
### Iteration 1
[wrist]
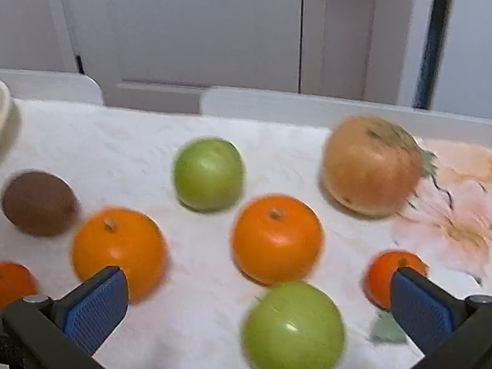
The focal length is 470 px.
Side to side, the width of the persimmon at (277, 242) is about 5 centimeters.

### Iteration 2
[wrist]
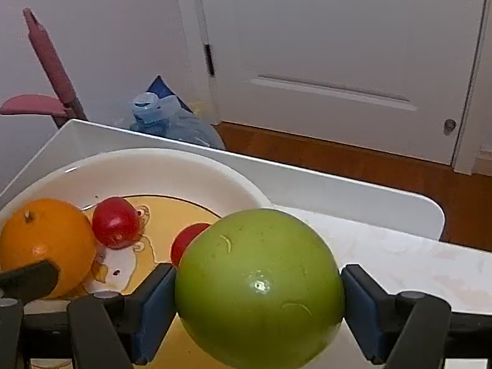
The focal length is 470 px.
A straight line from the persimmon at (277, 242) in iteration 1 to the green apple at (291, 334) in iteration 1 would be 6 centimeters long.
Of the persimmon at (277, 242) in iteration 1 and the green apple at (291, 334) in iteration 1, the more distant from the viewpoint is the persimmon.
